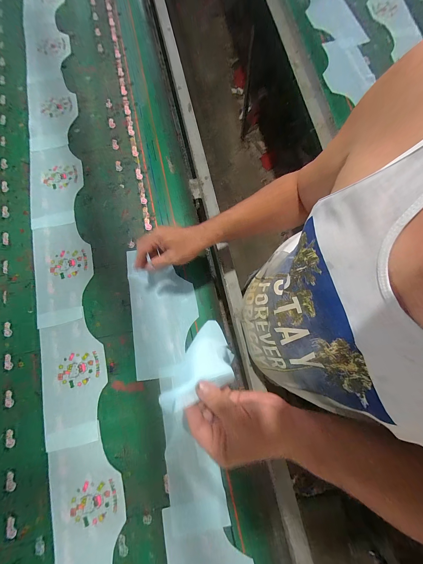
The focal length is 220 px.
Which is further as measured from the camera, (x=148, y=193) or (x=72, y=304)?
(x=148, y=193)

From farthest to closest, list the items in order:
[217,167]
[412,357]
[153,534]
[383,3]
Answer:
1. [217,167]
2. [383,3]
3. [153,534]
4. [412,357]

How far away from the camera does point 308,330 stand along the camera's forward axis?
296mm

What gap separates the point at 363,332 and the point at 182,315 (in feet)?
1.201

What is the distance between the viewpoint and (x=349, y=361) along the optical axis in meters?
0.246

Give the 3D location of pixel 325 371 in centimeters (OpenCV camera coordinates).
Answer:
(14.8, 11.6, 28.3)

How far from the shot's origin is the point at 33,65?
2.247 feet

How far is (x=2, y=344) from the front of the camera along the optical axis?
1.645ft

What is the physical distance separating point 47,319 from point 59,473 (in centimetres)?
31.5

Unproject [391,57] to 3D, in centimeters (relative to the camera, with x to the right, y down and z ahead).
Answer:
(62.2, -77.5, 75.6)

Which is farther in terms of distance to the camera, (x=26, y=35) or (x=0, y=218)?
(x=26, y=35)

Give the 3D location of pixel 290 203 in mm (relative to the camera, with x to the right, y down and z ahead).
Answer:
(157, -156, 436)

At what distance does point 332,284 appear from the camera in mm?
257

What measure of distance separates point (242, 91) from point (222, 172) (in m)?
1.047

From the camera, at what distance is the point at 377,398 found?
0.734 ft

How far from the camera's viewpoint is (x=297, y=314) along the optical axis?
1.012 feet

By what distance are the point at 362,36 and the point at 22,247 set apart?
51.33 inches

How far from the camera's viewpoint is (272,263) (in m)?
0.406

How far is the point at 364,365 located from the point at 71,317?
22.02 inches

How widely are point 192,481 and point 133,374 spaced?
23.9 cm

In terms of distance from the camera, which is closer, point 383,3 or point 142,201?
point 142,201

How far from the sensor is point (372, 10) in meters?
0.828

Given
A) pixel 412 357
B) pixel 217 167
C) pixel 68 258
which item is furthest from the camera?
pixel 217 167
